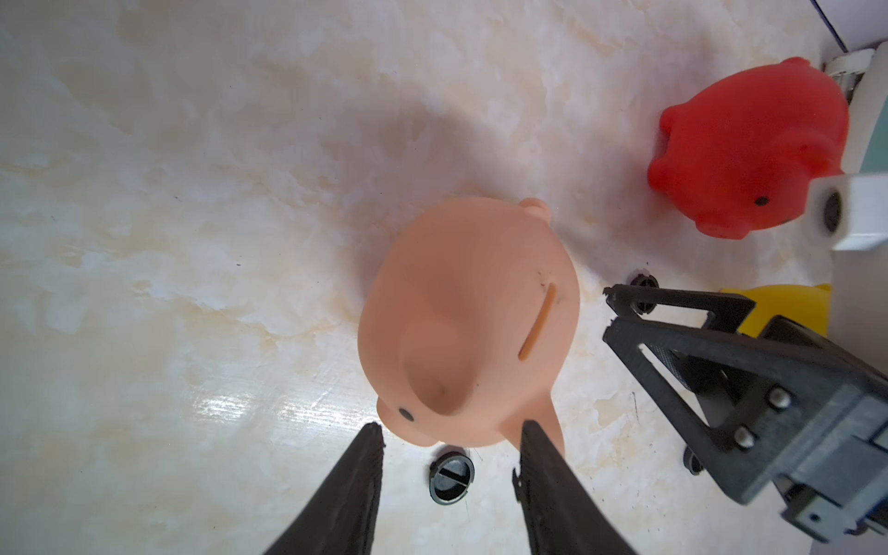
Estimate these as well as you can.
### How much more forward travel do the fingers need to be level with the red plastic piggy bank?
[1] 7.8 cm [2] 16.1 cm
[2] 16.1 cm

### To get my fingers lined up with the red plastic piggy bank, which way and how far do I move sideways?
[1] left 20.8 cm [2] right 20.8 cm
[2] right 20.8 cm

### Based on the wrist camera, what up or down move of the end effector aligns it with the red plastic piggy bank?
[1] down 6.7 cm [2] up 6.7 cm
[2] up 6.7 cm

